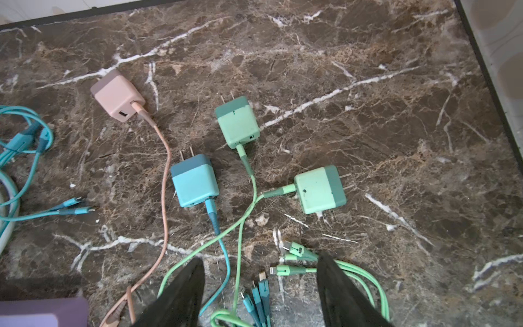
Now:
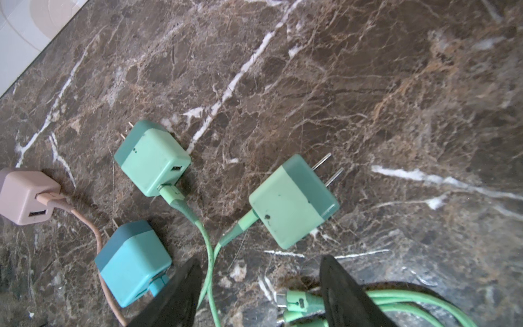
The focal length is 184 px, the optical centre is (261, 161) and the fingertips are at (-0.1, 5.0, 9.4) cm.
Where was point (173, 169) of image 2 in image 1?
[250, 136]
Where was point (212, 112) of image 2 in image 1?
[284, 115]
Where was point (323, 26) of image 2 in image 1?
[369, 104]
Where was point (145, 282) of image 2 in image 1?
[204, 197]
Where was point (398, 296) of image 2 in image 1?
[353, 268]
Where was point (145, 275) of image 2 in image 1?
[208, 192]
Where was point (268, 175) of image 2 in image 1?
[306, 169]
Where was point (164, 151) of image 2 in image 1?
[254, 123]
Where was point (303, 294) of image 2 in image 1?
[302, 246]
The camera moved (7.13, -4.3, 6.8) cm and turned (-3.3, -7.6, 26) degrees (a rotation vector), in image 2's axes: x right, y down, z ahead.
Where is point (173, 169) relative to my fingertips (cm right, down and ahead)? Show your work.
Match in image 1: (250, 136)
Lens distortion: small
Corrected for the turn = (250, 136) rotated by (3.3, 7.6, -26) degrees = (261, 128)
Shift in x = 261 - 173 = 88 px
Pixels from centre = 261 - 261 = 0 px
Depth = (focal length * move right - pixels from centre * move ahead) / shift = (184 * 7.13 - 0 * 6.8) / 88 = (1311.92 - 0) / 88 = 1311.92 / 88 = 14.9 cm
Right of the camera = (x - centre x) * depth / focal length = (173 - 261) * 14.9 / 184 = -7.1 cm
Down from the camera = (y - centre y) * depth / focal length = (169 - 161) * 14.9 / 184 = 0.6 cm
Offset = (right, down, depth) - fingertips = (-7.1, 0.6, 14.9) - (-0.1, 5.0, 9.4) = (-7.0, -4.4, 5.5) cm
Between the fingers? no
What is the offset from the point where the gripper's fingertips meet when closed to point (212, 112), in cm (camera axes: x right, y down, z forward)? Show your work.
Match in image 1: (284, 115)
Lens distortion: small
Corrected for the turn = (284, 115) rotated by (3.3, 7.6, -26) degrees = (283, 92)
Shift in x = 283 - 212 = 71 px
Pixels from centre = 283 - 261 = 22 px
Depth = (focal length * move right - pixels from centre * move ahead) / shift = (184 * 7.13 - 22 * 6.8) / 71 = (1311.92 - 149.6) / 71 = 1162.32 / 71 = 16.4 cm
Right of the camera ~ -4.3 cm
Down from the camera ~ -4.1 cm
Offset = (right, down, depth) - fingertips = (-4.3, -4.1, 16.4) - (-0.1, 5.0, 9.4) = (-4.2, -9.1, 7.0) cm
Between the fingers? no
